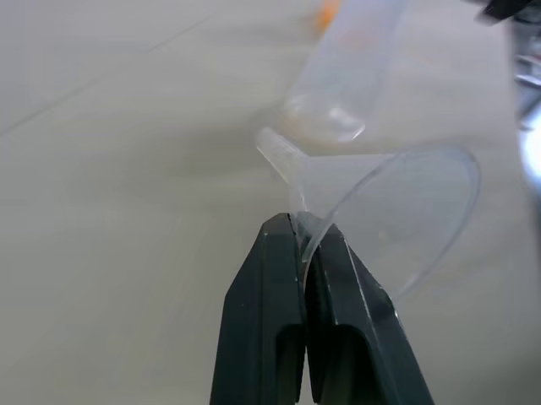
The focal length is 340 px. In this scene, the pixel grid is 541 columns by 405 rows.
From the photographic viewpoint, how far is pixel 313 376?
0.221ft

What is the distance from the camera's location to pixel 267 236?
0.073m

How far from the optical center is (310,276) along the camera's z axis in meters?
0.069

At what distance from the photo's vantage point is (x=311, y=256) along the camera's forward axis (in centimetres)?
7.0

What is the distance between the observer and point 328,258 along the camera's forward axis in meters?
0.069

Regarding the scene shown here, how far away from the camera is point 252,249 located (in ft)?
0.232

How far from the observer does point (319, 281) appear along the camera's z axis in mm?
65

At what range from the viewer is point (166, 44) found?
34.0cm
